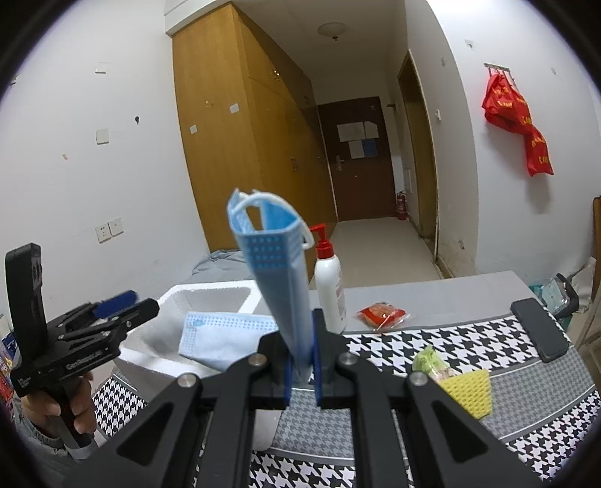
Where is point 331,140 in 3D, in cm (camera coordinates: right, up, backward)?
(50.3, 189.7, -343.3)

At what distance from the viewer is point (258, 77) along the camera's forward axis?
1.32m

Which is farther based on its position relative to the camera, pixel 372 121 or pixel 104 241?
pixel 372 121

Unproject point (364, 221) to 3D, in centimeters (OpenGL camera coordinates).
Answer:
(106.2, 57.4, -374.3)

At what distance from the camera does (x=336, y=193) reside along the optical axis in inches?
148.94

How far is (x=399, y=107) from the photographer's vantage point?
2.38m

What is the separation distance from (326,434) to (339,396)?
0.24 meters

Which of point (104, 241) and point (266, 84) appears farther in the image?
point (266, 84)

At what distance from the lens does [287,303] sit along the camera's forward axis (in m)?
0.07

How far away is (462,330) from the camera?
0.32 m

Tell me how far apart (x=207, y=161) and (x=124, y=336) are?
1.54m

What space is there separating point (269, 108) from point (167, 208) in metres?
1.07

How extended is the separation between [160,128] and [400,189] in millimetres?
3448

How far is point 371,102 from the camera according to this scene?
2.98 m

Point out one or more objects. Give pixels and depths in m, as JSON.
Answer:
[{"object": "blue mask", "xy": [277, 277], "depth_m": 0.064}]

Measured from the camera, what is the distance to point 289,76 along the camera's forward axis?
6.510 ft

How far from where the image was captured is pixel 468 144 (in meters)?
0.93

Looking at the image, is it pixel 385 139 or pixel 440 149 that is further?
pixel 385 139
